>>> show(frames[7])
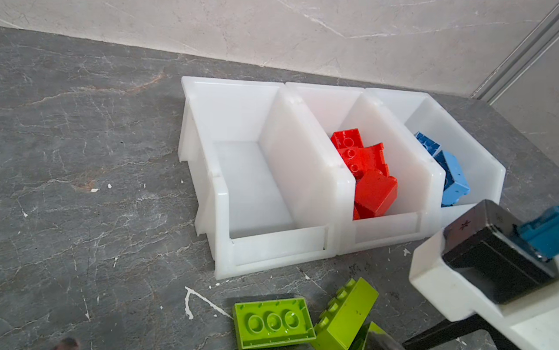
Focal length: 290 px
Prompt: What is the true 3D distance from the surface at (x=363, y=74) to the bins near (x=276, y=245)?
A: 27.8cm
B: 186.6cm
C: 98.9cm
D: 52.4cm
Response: D: 52.4cm

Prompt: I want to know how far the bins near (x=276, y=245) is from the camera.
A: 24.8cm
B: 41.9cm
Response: A: 24.8cm

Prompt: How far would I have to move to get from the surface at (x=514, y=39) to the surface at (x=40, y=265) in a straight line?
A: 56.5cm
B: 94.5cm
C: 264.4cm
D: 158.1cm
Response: B: 94.5cm

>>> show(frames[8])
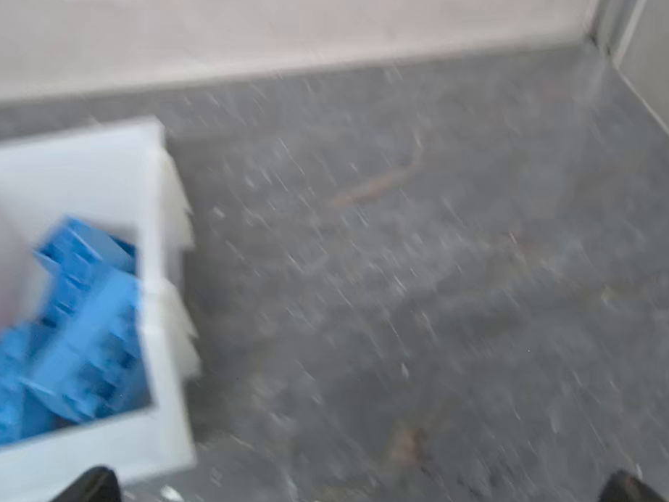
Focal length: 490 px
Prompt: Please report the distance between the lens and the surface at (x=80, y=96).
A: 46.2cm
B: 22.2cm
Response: A: 46.2cm

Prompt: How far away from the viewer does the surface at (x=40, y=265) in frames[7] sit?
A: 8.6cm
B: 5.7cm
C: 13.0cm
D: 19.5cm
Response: D: 19.5cm

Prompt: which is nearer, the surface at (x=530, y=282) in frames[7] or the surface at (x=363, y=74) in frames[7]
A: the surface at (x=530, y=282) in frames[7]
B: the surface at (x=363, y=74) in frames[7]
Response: A: the surface at (x=530, y=282) in frames[7]

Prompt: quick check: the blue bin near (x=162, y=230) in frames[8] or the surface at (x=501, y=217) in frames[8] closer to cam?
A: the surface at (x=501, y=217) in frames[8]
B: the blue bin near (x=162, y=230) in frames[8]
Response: B: the blue bin near (x=162, y=230) in frames[8]

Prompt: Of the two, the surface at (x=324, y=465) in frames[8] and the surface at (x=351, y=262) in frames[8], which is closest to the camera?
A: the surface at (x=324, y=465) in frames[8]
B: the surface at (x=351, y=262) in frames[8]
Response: A: the surface at (x=324, y=465) in frames[8]

